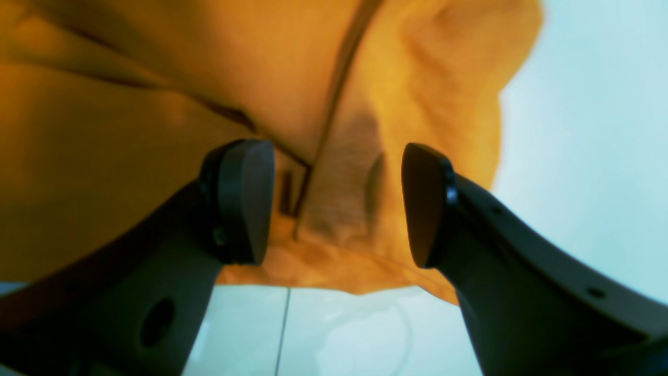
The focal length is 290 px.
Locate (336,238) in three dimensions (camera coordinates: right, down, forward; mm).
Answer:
(1, 28, 158)

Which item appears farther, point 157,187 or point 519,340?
point 157,187

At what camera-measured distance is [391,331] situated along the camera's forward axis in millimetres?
188

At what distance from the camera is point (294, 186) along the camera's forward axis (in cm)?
14.9

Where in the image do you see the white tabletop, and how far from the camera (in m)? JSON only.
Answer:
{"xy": [365, 335], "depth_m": 0.184}

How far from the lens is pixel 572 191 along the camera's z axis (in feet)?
0.63

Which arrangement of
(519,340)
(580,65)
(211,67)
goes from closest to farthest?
(519,340) → (211,67) → (580,65)

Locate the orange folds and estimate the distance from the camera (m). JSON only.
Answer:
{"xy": [156, 104], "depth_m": 0.127}

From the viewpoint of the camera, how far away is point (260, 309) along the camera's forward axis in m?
0.16

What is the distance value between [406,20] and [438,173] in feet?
0.31

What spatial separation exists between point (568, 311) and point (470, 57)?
0.14 metres

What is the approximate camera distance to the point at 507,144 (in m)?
0.17

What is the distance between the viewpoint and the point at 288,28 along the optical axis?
0.13m

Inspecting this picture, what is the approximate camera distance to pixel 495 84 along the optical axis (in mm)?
155

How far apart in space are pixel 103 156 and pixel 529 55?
0.735 feet

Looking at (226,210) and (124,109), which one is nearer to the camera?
(226,210)

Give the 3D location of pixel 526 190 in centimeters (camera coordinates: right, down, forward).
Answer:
(12.3, 0.2, 18.3)

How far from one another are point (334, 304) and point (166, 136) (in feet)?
0.42

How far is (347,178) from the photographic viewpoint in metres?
0.15
